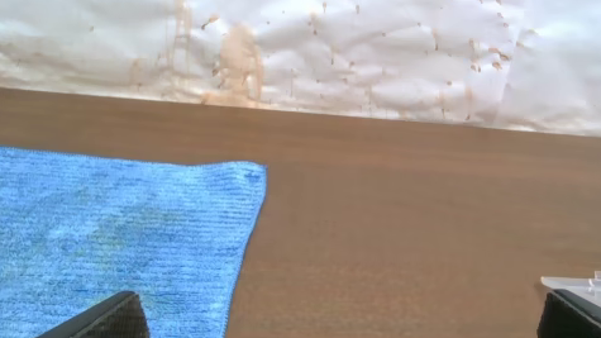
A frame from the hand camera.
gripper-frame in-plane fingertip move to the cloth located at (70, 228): 24 cm to the left, 13 cm down
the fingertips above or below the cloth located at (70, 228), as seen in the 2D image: below
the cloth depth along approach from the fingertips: 21 cm
